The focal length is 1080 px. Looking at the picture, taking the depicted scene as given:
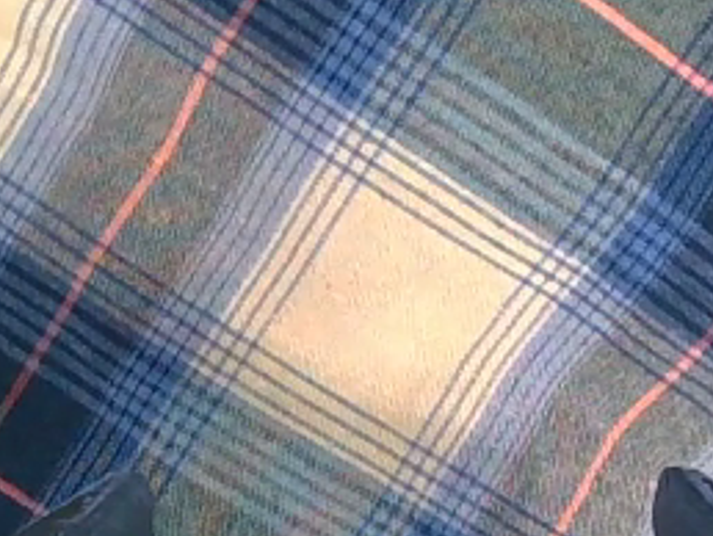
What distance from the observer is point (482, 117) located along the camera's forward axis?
190 mm

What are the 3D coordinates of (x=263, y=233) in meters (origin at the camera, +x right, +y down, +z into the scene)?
(-0.016, -0.006, 0.198)

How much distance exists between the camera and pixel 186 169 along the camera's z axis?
0.198 metres

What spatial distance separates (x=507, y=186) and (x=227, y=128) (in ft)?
0.166

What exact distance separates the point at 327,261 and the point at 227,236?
1.9 centimetres

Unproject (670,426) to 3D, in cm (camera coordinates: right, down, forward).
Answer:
(6.0, 3.0, 19.7)

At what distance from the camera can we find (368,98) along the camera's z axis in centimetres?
19.1

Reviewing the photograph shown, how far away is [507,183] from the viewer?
191 millimetres

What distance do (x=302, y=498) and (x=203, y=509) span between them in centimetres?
1.9

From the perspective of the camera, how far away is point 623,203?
0.622 feet

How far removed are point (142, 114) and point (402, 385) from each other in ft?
0.222

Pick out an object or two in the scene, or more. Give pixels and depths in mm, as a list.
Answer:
- checked cloth (432, 194): 193 mm

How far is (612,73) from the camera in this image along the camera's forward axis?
190 millimetres

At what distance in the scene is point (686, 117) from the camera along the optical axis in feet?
0.626

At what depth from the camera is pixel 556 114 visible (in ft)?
0.621
